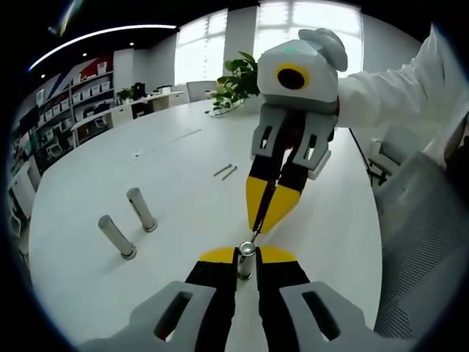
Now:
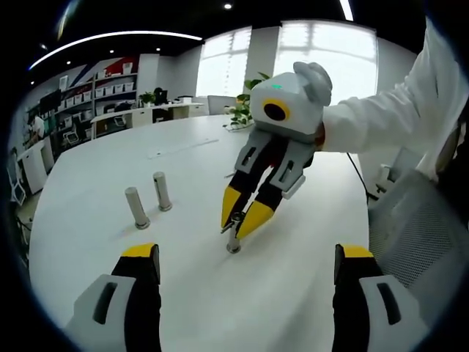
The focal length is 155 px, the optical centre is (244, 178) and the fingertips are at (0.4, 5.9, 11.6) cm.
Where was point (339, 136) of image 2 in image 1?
[352, 110]
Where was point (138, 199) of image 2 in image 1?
[114, 227]
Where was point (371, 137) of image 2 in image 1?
[382, 113]
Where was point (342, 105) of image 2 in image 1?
[352, 78]
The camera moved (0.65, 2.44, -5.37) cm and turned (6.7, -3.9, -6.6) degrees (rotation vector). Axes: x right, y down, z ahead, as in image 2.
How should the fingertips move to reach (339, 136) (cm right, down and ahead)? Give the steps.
In image 1: (352, 110)
Lens distortion: too large to triangulate
Depth ≈ 19.0 cm
Right of the camera ≈ 14.0 cm
Down from the camera ≈ -6.2 cm
From the fingertips = (right, down, depth) - fingertips = (14.0, -6.2, 19.0) - (0.4, 5.9, 11.6) = (13.6, -12.1, 7.4) cm
If I closed now, would that point be between the fingertips? no
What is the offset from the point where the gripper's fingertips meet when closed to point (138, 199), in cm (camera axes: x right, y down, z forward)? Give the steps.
In image 1: (114, 227)
Lens distortion: too large to triangulate
Depth ≈ 17.9 cm
Right of the camera ≈ -14.8 cm
Down from the camera ≈ 3.0 cm
From the fingertips = (right, down, depth) - fingertips = (-14.8, 3.0, 17.9) - (0.4, 5.9, 11.6) = (-15.2, -2.9, 6.3) cm
If I closed now, would that point be between the fingertips? no
